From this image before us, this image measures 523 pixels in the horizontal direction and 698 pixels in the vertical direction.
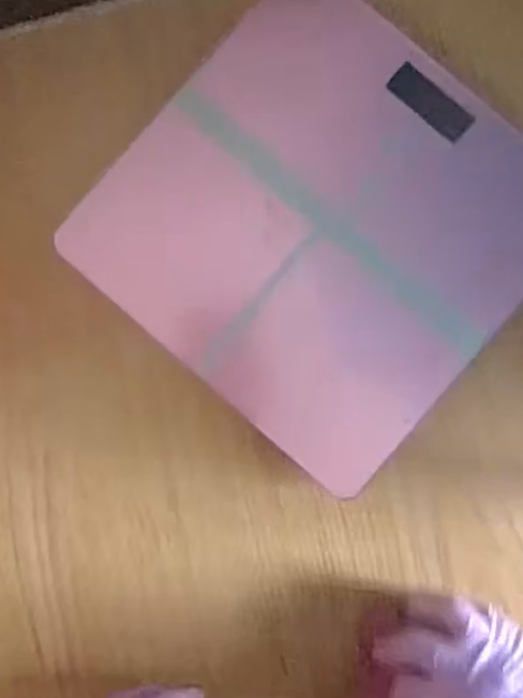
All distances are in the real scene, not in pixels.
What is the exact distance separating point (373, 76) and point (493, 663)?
14.13 inches

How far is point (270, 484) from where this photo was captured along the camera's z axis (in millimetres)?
496

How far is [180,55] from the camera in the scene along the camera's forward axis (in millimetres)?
487

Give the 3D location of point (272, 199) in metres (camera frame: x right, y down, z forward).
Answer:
(0.007, -0.098, 0.480)

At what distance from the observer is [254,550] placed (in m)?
0.497

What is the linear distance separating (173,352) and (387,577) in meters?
0.203

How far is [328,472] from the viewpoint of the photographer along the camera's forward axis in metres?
0.481

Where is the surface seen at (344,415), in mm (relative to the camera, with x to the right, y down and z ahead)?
(53, 42, 485)

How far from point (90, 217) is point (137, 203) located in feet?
0.104

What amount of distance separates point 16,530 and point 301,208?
0.282 m

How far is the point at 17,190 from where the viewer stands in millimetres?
467

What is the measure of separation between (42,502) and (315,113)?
12.28 inches

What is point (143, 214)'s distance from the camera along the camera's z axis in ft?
1.530

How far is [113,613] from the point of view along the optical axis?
1.603 ft

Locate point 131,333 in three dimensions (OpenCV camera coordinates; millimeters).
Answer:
(-84, -10, 470)

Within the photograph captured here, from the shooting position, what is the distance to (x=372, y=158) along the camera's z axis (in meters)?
0.481

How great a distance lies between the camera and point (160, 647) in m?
0.493

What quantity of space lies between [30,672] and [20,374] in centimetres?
19.3
